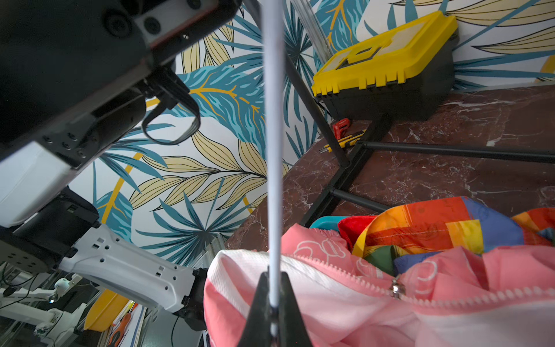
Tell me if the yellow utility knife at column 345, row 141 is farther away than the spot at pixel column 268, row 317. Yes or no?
yes
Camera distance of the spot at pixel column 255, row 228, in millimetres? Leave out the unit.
626
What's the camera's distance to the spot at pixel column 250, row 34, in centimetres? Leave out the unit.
63.4
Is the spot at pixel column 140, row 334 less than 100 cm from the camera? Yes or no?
yes
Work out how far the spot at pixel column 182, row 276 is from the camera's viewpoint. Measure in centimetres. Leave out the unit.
36.0
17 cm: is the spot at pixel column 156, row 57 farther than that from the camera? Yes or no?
no
